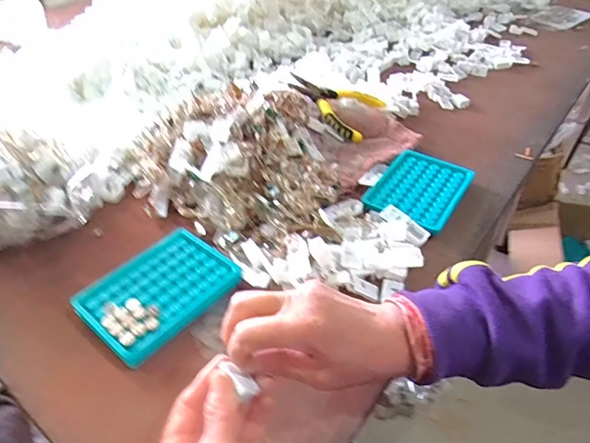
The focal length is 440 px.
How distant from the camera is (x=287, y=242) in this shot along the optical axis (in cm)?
46.8

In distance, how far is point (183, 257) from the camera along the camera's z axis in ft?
1.496

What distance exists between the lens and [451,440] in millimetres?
1041

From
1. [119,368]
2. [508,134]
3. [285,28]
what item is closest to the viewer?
[119,368]

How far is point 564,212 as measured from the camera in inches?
54.11

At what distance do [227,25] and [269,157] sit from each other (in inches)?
18.29

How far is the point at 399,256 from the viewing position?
0.442 meters

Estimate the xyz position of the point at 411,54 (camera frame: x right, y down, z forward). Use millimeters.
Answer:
(227, -327, 863)

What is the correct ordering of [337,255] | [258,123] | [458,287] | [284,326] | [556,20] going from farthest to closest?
[556,20]
[258,123]
[337,255]
[458,287]
[284,326]

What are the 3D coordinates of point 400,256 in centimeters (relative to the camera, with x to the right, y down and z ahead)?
(10.6, 3.5, 44.2)

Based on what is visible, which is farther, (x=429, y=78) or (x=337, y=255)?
(x=429, y=78)

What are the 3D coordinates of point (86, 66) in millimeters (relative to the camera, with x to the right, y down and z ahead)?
(-364, -270, 772)

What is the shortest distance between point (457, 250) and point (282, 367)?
10.57 inches

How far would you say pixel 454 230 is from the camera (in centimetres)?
49.7

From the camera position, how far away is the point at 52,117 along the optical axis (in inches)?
28.19

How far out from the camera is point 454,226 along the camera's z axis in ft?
1.643

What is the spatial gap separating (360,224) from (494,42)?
2.161 ft

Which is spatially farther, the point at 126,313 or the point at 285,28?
the point at 285,28

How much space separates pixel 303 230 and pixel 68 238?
0.271m

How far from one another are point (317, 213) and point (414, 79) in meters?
0.417

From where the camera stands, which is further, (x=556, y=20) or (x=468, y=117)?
(x=556, y=20)

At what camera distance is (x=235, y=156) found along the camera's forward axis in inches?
20.19

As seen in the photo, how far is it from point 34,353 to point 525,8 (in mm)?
1247
